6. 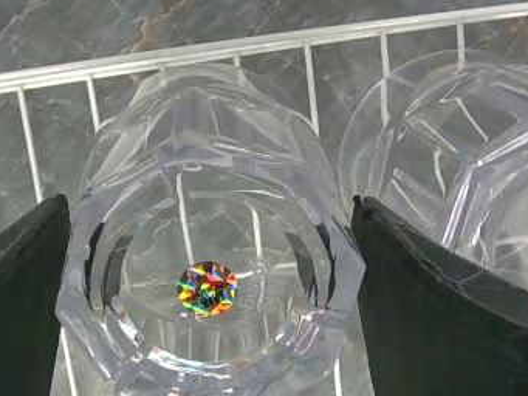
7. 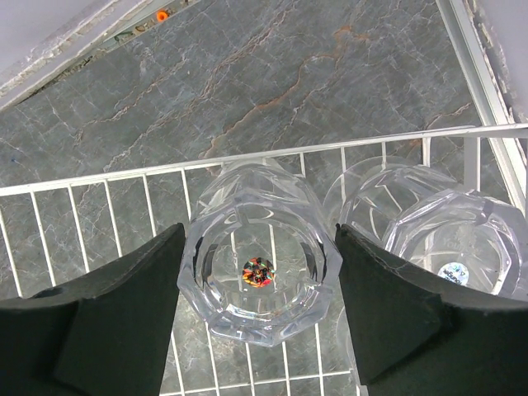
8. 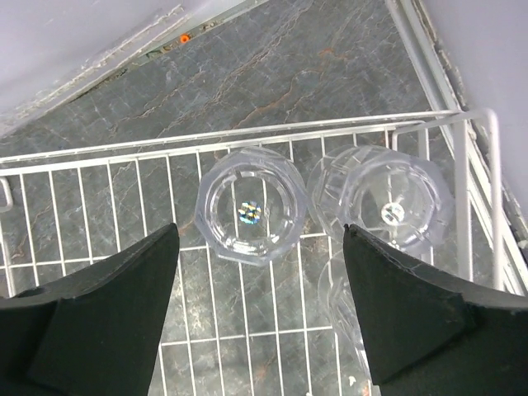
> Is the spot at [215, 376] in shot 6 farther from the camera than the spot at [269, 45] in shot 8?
no
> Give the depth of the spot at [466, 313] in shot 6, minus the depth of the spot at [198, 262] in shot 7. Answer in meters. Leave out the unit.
-0.045
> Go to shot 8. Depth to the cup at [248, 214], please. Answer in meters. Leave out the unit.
0.189
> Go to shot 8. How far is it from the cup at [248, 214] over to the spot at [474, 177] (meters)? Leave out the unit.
0.308
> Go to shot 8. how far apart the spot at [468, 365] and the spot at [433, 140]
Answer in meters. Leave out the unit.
0.294
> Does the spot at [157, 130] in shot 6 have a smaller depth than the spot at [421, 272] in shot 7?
no
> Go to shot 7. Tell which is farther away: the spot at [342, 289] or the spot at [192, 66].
spot at [192, 66]
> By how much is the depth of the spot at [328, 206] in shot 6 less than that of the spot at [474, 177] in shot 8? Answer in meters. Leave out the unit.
0.233
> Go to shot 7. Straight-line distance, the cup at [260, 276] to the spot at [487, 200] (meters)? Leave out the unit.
0.095
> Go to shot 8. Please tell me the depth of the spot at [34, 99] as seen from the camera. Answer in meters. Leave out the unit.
0.294
